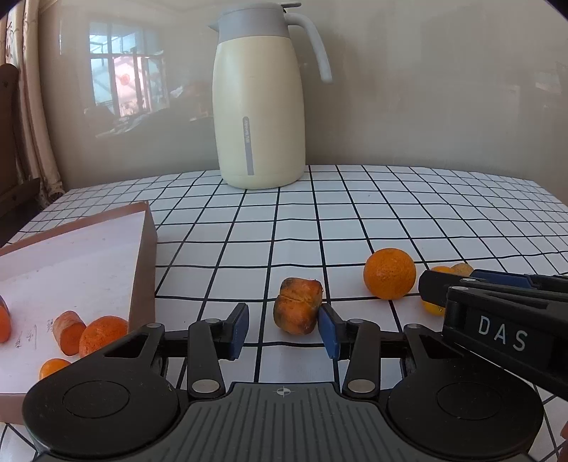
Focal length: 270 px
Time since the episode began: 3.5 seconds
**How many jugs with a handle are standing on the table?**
Just one

**What is the distance between the camera and pixel (242, 132)?**
317 mm

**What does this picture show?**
It shows a black gripper near small orange and brown rounded items on a striped white table, with a white container to the left and a cream jug behind.

**Tell me the distance from the camera to pixel (234, 87).**
293 mm

**When you look at this picture and think about how far things are from the camera, which would you say is nearer, pixel (452, 131) or pixel (107, 208)?**
pixel (107, 208)

**Compute the depth of the spot at (298, 306) in camera coordinates.**
140 mm

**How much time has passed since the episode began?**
3.5 seconds

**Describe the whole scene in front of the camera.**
A white table with dark parallel lines holds several small orange and brown rounded items, with a cream jug standing at the back. A white open container on the left has more of the rounded items in it. Black gripper parts reach in from the bottom and right, and a pale wall is behind the table.

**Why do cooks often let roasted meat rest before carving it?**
Resting helps the meat hold on to its juices when it is cut.

